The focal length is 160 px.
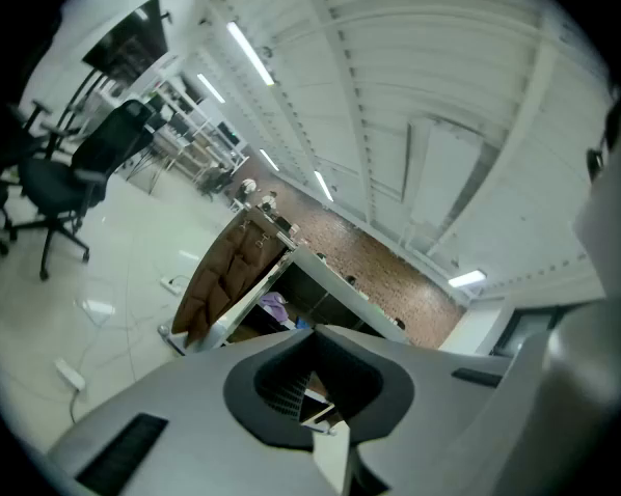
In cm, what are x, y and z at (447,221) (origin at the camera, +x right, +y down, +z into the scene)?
(218.8, -44.0, 204.1)

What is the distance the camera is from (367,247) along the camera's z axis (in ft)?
13.686

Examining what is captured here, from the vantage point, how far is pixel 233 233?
2.120 feet

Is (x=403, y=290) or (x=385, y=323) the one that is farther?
(x=403, y=290)

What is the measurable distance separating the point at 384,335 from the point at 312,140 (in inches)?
151.30

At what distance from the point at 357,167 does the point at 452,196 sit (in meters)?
1.945

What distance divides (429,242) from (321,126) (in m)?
3.142

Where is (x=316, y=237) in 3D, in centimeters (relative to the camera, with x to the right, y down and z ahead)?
(17.3, -33.2, 473.5)

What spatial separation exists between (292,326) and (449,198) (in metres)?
2.090

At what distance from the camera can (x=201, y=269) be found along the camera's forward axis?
2.207 ft

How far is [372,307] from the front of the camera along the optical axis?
64.7 cm

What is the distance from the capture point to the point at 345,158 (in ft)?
9.581

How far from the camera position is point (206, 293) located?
2.165 ft

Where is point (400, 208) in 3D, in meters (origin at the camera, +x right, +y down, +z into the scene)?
(1.824, -0.823, 2.900)

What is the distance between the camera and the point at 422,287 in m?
3.331

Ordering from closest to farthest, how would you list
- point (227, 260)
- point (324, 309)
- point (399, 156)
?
1. point (227, 260)
2. point (324, 309)
3. point (399, 156)

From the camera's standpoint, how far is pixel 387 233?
13.214ft

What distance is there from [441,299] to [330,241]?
3.343 m

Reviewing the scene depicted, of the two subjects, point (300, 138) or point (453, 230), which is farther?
point (300, 138)

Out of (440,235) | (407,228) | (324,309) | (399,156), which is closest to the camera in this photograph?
(324,309)

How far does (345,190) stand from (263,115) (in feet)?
10.018

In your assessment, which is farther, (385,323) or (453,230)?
(453,230)

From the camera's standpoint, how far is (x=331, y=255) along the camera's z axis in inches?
173.69
